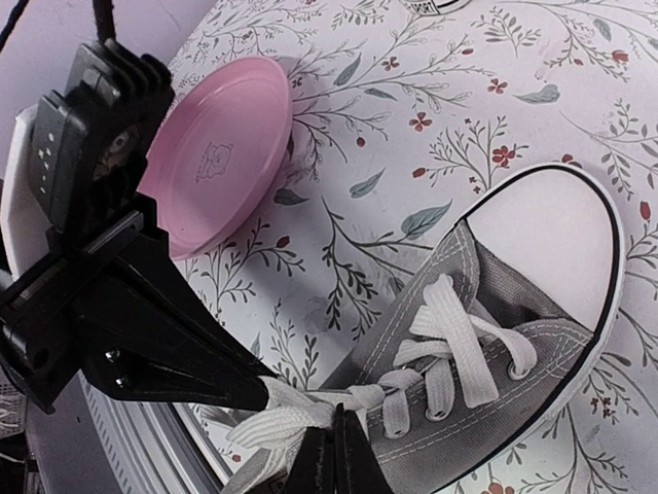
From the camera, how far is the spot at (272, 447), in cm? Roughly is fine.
12cm
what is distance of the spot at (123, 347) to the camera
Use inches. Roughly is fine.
4in
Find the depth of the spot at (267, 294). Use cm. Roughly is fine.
23cm
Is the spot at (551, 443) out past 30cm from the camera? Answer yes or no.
No
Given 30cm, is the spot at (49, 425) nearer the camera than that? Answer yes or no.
No
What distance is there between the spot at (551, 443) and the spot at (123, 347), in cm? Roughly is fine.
18cm
